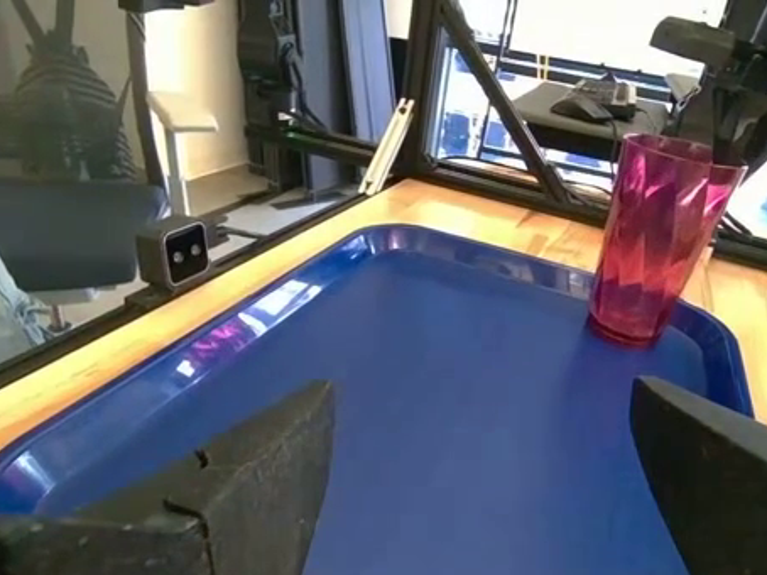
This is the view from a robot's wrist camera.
On a round trip from its current spot to the cup and back, does the gripper's return leg head left in the camera view?

yes

Turning the photo 90 degrees so its left edge becomes the bottom, would the cup be below or above the gripper?

above

